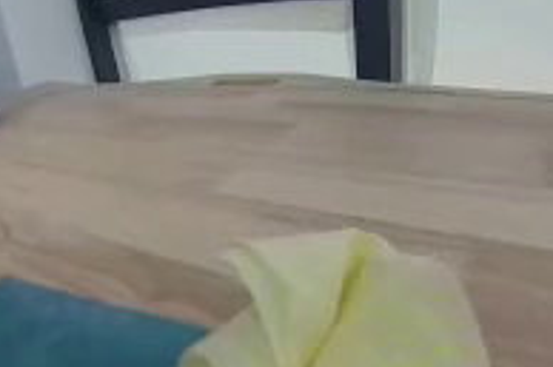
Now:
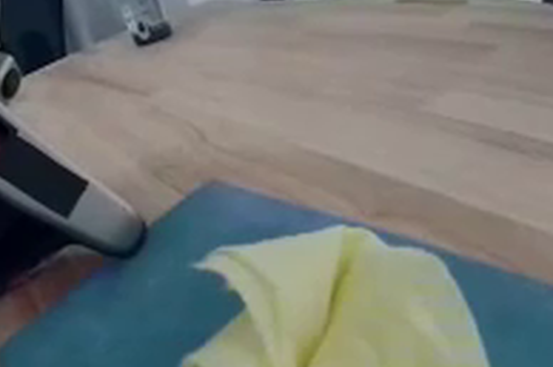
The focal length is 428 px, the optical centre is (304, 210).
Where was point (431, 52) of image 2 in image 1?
[234, 133]
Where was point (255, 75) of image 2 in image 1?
[67, 164]
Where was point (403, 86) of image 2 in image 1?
[201, 168]
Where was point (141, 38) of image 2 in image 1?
out of view
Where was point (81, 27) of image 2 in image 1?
out of view
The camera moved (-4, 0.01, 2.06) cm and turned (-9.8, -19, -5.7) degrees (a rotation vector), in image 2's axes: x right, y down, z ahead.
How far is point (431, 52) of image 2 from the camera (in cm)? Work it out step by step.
In image 1: (234, 133)
Lens distortion: too large to triangulate
Estimated depth ≈ 38.1 cm
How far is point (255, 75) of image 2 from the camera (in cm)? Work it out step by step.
In image 1: (67, 164)
Lens distortion: too large to triangulate
Estimated depth ≈ 42.3 cm
